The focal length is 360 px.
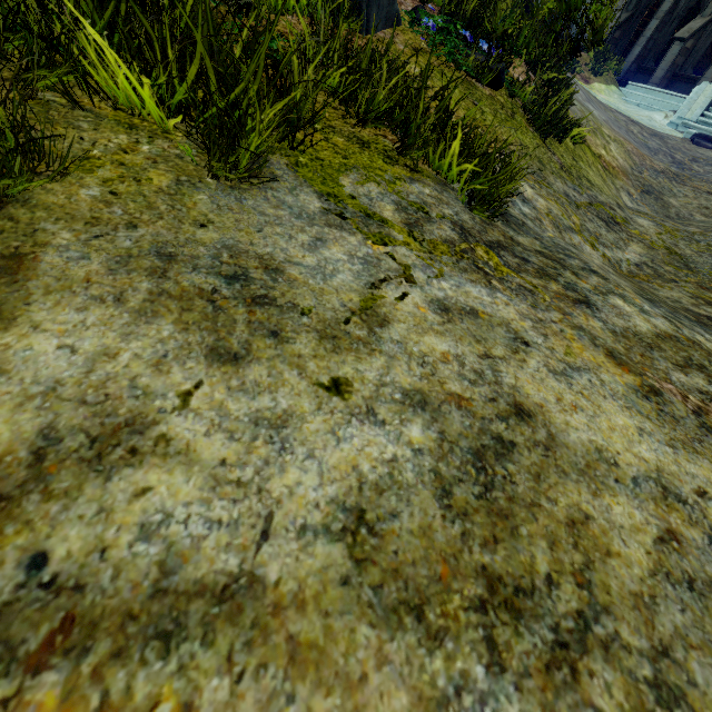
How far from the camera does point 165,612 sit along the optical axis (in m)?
0.42

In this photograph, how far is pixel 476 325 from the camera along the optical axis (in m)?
1.02

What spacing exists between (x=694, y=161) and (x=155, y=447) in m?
12.6

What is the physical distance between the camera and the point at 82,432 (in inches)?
20.9

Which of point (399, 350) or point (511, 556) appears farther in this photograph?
point (399, 350)

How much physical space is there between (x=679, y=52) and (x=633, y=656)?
89.9ft

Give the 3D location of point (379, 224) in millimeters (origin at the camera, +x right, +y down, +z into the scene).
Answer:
(86, -475, 1283)

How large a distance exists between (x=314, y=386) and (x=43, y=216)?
77 centimetres

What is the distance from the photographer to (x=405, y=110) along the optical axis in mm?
1819

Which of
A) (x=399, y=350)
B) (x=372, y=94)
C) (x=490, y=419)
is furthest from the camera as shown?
(x=372, y=94)

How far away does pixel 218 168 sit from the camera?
106 cm

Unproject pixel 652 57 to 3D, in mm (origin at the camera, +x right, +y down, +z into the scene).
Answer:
(16045, -16165, 19266)

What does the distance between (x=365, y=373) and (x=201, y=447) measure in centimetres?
35

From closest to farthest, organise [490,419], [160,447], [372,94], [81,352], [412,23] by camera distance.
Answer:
[160,447]
[81,352]
[490,419]
[372,94]
[412,23]

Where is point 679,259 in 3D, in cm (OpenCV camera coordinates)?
(294, -88, 324)

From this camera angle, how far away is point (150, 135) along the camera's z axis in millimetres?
1164

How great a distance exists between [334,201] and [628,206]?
5.02 meters

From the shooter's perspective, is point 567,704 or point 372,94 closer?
point 567,704

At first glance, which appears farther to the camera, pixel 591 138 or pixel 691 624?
pixel 591 138

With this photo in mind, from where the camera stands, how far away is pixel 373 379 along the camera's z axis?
2.51 feet

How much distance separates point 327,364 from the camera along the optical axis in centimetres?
76

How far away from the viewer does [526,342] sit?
1024mm

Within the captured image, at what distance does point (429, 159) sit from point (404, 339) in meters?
1.29
